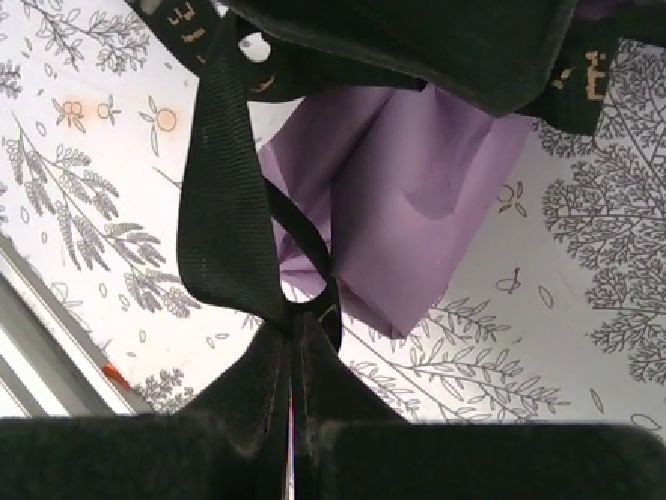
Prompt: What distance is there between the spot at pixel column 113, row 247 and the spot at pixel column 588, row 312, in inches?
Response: Around 6.8 inches

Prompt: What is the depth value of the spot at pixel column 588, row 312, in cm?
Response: Around 19.0 centimetres

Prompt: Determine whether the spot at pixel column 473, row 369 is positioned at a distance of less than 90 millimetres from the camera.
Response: No

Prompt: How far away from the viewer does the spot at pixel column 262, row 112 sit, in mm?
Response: Around 209 millimetres

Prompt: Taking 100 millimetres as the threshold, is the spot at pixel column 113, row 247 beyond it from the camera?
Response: Yes

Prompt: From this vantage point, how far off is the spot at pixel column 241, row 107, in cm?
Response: Around 11.8 centimetres

